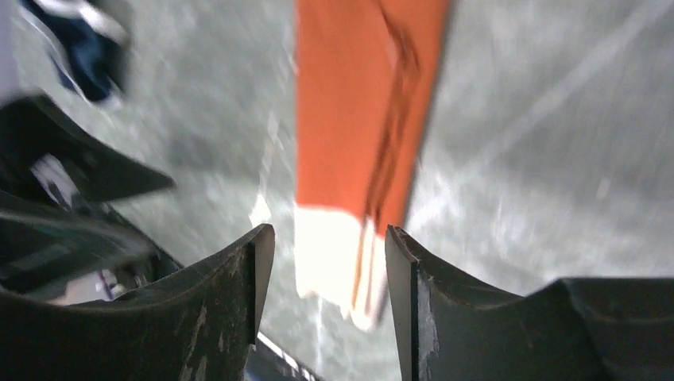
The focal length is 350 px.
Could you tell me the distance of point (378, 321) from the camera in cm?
26.3

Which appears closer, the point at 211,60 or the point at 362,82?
the point at 362,82

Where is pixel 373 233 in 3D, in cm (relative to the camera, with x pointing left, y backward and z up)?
(-2.2, -24.5, -3.2)

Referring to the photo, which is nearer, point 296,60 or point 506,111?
point 506,111

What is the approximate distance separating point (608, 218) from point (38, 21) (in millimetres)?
491

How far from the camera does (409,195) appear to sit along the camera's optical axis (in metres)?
0.223

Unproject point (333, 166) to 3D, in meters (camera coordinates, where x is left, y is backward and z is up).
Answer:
(0.007, -0.238, 0.016)

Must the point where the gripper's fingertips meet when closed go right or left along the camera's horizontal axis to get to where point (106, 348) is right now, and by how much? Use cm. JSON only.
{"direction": "left", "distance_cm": 2.8}

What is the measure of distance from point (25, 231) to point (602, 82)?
322 millimetres

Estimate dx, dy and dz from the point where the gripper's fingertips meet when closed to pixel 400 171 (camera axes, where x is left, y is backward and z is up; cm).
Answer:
(-4.2, -6.9, 3.0)

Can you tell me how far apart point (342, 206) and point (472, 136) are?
0.102m

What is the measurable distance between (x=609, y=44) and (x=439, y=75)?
78 millimetres

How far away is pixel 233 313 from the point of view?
9.4 cm

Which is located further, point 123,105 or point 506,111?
point 123,105

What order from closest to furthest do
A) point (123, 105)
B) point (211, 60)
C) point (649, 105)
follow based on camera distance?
point (649, 105) → point (211, 60) → point (123, 105)

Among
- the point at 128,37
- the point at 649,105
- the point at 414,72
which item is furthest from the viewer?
the point at 128,37

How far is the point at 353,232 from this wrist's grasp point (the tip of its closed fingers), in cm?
10.6

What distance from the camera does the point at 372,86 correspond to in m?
0.211

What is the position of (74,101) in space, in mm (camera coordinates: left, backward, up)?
(347, -440, 112)

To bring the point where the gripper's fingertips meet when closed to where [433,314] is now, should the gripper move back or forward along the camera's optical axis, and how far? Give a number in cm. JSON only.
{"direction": "back", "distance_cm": 7.9}

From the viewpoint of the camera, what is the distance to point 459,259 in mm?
216

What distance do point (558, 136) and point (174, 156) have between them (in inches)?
13.14

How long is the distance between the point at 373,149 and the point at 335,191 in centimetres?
4.5

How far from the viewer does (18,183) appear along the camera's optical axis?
0.247 m

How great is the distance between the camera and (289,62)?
248 millimetres

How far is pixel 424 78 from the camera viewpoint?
0.644 feet

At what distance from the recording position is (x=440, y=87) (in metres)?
0.197
